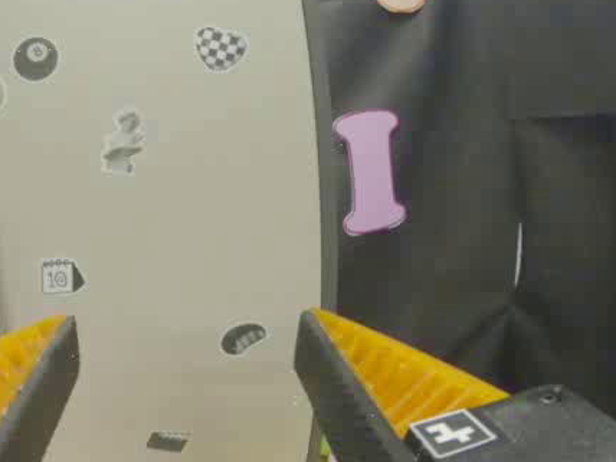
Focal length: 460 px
Compute the depth of the shoe cabinet at column 131, row 189 in camera coordinates. (Unit: cm) Return JSON. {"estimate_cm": 38.7}
Checking: how far is the point at column 328, row 232 from my camera right now in cm? Return JSON. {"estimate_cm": 44.2}
Is the point at column 485, row 278 nearer to the camera than the point at column 300, row 248, or the other way round? Return JSON. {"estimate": "point at column 300, row 248"}
Check if the point at column 281, row 236 is closer to camera than the point at column 428, row 62. Return JSON. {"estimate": true}
What's the depth to the point at column 360, row 406 in cm? Return JSON. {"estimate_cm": 10.9}
